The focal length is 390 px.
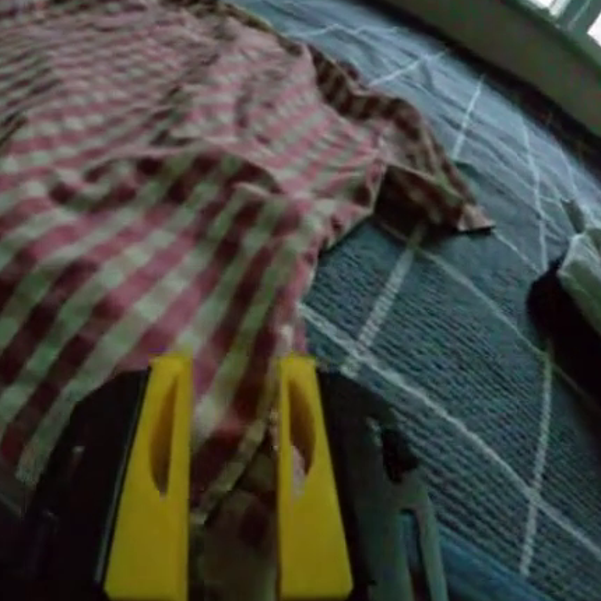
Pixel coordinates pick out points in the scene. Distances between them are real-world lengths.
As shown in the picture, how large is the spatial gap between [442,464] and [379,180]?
35.2cm

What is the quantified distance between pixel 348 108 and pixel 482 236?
310mm

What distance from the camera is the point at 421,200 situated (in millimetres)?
523

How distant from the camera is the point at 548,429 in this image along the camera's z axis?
0.398 m

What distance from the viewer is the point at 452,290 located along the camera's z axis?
46.5 centimetres

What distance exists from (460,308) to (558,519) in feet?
0.849

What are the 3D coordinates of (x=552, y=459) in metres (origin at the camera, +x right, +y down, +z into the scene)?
(0.290, 0.163, 0.372)

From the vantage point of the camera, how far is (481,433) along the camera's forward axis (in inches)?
13.46

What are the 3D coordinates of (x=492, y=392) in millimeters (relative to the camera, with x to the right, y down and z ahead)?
(207, 90, 388)

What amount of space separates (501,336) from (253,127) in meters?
0.399

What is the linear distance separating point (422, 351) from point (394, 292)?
0.239ft

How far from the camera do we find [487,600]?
0.237m

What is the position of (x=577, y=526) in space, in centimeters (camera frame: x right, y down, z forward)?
(31.8, 22.9, 33.0)

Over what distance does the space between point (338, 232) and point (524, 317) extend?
0.980ft

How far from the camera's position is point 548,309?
530mm

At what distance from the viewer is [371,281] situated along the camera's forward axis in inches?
15.88

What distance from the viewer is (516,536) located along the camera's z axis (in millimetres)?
288

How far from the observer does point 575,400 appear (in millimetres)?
456
